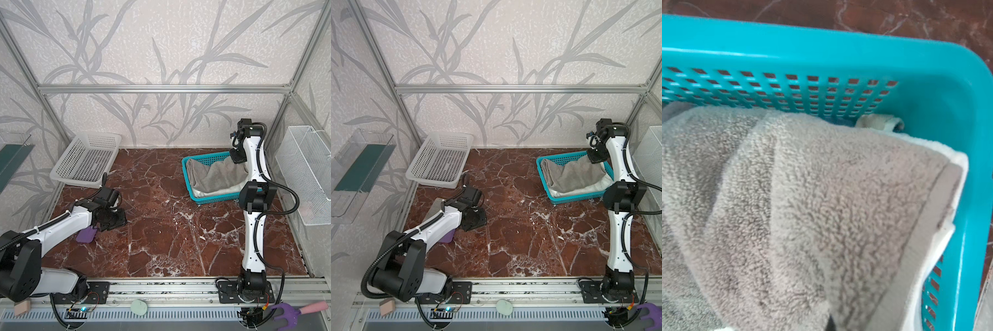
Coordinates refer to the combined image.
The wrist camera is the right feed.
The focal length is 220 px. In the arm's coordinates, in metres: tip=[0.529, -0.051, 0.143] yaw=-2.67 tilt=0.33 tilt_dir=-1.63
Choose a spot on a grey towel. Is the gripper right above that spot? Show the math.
Grey towel: at (785, 211)
Going straight down, the gripper lands at: (829, 199)
Error right in the picture ≈ -0.027 m
Error up in the picture ≈ 0.032 m (measured in the arm's xy plane; from this camera angle, the point appears below the landing spot)
Picture right, in the arm's axes = (cos(yaw), sin(yaw)) = (cos(-2.67), sin(-2.67)) = (-0.891, -0.454)
Picture up, in the arm's axes = (-sin(yaw), cos(yaw)) = (0.454, -0.891)
Move = error right * picture right + error up * picture up = -0.027 * (-0.891, -0.454) + 0.032 * (0.454, -0.891) = (0.039, -0.016) m
Goal = tip + move = (0.529, -0.051) + (0.039, -0.016) = (0.568, -0.067) m
Distance to move = sqrt(0.039^2 + (-0.016)^2) = 0.042 m
Lined up (within 0.02 m)? 0.042 >= 0.02, so no
